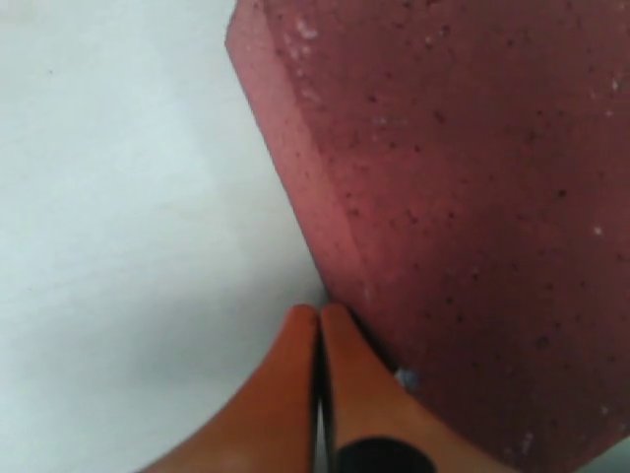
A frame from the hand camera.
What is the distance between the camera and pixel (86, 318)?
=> about 0.125 m
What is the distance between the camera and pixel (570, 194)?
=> about 0.103 m
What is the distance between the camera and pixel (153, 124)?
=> about 0.128 m
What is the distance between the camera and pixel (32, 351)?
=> about 0.123 m
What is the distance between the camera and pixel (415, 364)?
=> about 0.096 m
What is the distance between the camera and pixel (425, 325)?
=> about 0.096 m
